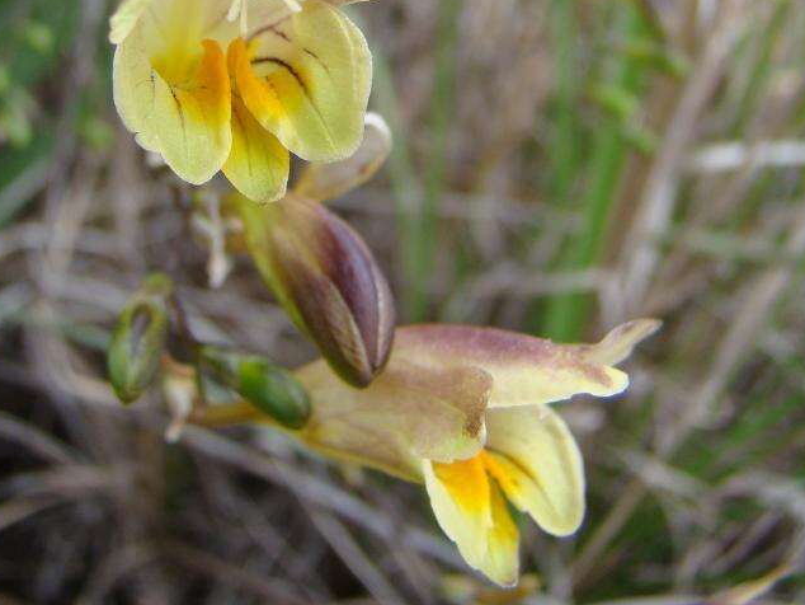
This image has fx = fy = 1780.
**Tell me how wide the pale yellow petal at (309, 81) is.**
1.0 cm

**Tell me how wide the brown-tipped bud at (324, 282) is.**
0.8 cm

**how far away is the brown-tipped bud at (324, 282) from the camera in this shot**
13.6 cm

